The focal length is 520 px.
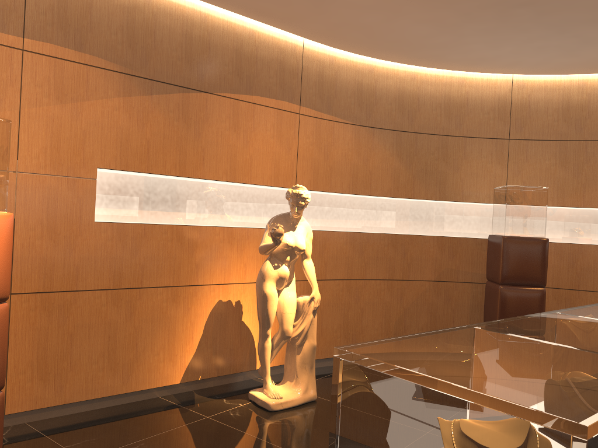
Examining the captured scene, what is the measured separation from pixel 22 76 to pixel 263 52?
83.1 inches

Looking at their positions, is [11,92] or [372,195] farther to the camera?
[372,195]

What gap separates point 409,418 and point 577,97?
5.76 metres

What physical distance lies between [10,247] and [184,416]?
1.88 m

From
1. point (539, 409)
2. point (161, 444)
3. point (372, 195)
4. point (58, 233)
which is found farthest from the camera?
point (372, 195)

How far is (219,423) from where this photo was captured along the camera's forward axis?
12.6 ft

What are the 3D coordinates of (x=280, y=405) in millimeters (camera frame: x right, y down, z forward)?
(-148, 1458, 4164)

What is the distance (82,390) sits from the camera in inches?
152

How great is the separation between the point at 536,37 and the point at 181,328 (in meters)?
4.07

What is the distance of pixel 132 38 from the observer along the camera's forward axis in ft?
13.2

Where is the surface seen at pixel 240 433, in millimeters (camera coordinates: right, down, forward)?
(-418, 1495, 3687)

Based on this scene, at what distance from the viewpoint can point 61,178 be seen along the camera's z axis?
3713 mm

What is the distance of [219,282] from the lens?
4613 mm

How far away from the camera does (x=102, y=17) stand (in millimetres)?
3855

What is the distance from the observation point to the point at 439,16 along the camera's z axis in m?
4.33

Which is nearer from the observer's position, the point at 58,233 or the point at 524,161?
the point at 58,233

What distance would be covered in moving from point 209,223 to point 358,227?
1790mm

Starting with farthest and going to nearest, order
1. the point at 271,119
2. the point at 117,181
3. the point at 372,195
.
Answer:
the point at 372,195
the point at 271,119
the point at 117,181

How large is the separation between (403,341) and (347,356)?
219 mm

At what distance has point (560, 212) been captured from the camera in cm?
582

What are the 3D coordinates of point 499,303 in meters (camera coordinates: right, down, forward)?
(1.97, 0.78, 5.10)

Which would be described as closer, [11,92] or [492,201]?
[11,92]

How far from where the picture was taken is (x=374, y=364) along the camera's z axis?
121cm
